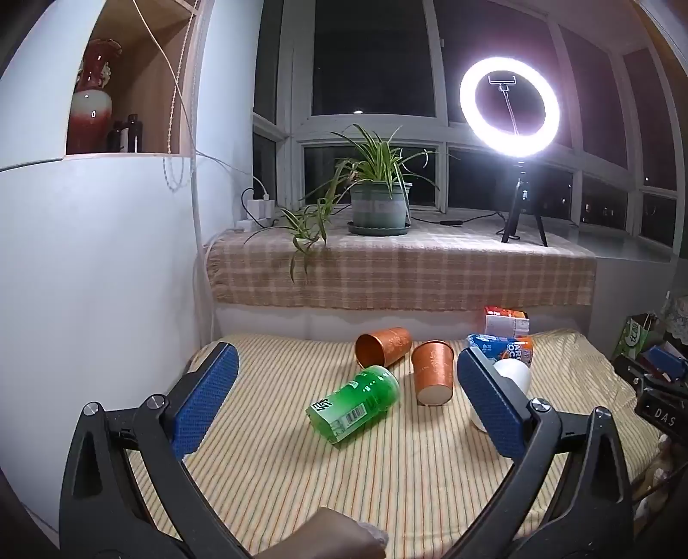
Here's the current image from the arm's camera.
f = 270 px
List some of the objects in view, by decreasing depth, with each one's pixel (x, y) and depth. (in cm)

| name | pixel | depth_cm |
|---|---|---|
| potted spider plant | [374, 179] | 53.5 |
| ring light | [505, 143] | 47.2 |
| red and white box | [499, 321] | 42.1 |
| orange paper cup | [383, 348] | 39.1 |
| blue snack package | [496, 348] | 36.8 |
| orange paper cup | [432, 361] | 35.0 |
| green plastic bottle | [375, 389] | 30.9 |
| white cup | [514, 369] | 29.1 |

